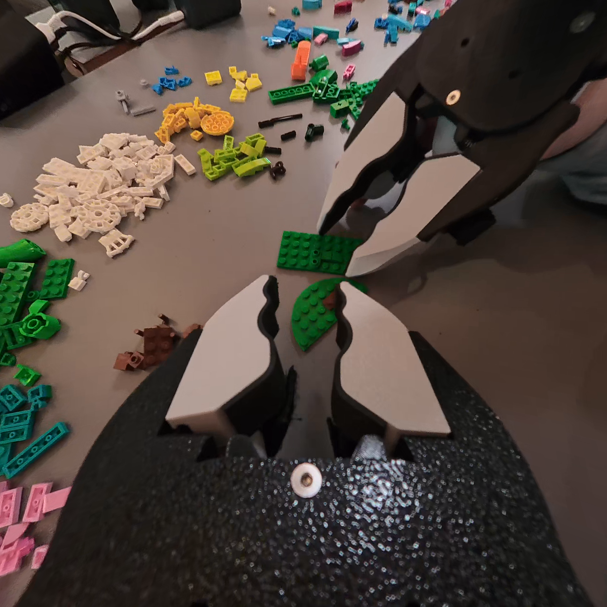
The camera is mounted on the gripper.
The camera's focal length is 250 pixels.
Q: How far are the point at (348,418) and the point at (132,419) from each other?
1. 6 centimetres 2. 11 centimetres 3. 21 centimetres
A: 1. 6 centimetres
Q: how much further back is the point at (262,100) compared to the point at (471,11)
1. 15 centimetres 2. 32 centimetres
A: 1. 15 centimetres
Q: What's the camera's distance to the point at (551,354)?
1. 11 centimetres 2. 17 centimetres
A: 2. 17 centimetres
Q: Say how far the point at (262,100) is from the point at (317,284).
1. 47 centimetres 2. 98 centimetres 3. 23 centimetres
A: 3. 23 centimetres
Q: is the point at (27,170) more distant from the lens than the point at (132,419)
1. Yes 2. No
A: 1. Yes
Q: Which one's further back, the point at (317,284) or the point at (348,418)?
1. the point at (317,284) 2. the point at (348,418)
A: 1. the point at (317,284)
